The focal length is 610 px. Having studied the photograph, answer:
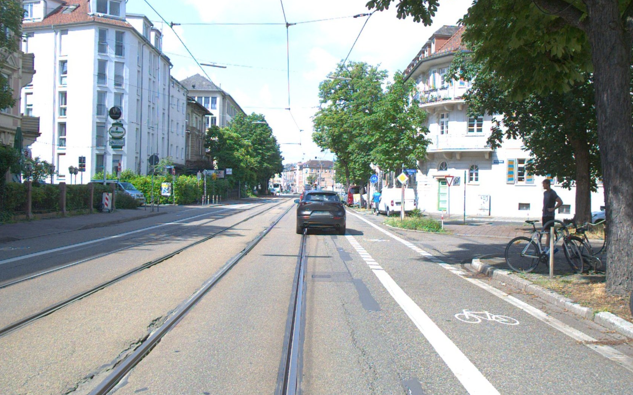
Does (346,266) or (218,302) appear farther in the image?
(346,266)

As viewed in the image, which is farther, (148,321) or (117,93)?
(117,93)

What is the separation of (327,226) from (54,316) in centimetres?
1411

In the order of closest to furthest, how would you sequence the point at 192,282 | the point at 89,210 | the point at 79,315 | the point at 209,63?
1. the point at 79,315
2. the point at 192,282
3. the point at 89,210
4. the point at 209,63

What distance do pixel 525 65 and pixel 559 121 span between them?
11.0 metres

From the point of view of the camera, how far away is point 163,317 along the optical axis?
7.29 m

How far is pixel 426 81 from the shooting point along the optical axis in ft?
158

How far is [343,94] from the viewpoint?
53397 millimetres

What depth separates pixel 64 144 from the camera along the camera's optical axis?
5618cm

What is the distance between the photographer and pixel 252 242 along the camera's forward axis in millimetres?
18034

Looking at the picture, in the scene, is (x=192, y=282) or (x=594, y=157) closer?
(x=192, y=282)

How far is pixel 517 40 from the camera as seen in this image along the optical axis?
38.3 ft

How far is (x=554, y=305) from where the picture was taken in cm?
905

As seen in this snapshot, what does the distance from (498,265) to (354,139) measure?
36061mm

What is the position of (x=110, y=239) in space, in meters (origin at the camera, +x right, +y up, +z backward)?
(-6.30, -1.21, -18.63)

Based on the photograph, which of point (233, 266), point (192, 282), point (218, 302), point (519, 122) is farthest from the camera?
point (519, 122)

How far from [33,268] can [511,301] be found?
8580 millimetres

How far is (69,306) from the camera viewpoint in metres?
7.90

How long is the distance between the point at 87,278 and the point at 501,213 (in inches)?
1419

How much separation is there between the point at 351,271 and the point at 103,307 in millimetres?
5356

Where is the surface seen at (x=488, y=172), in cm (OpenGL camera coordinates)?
(1213, 172, -4285)

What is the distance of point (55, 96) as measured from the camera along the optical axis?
56.0 metres

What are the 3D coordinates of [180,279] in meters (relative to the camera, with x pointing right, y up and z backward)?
(-2.32, -1.34, -10.43)
